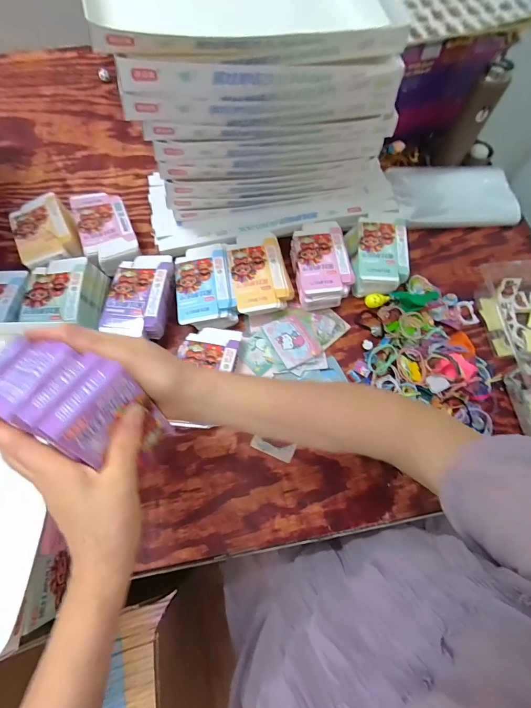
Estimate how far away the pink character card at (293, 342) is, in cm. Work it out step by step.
Edge pixels: (279, 318), (307, 363)
Real size: about 8.7 cm
Apparent size = sqrt((307 - 279)^2 + (363 - 318)^2) = 53 px
Focal length: about 330 px
Distance = focal length * real size / apparent size = 330 * 8.7 / 53 = 54.2 cm
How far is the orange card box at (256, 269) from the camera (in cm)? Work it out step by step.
Edge pixels: (248, 234), (268, 313)
Real size: about 14.1 cm
Apparent size = sqrt((268 - 248)^2 + (313 - 234)^2) = 81 px
Distance = focal length * real size / apparent size = 330 * 14.1 / 81 = 57.4 cm
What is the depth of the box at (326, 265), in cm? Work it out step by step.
Edge pixels: (322, 223), (322, 309)
Real size: about 15.0 cm
Apparent size = 309 - 223 = 86 px
Distance = focal length * real size / apparent size = 330 * 15.0 / 86 = 57.6 cm
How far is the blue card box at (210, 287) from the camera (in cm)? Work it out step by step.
Edge pixels: (205, 246), (205, 327)
Real size: about 13.9 cm
Apparent size = 327 - 246 = 81 px
Distance = focal length * real size / apparent size = 330 * 13.9 / 81 = 56.6 cm
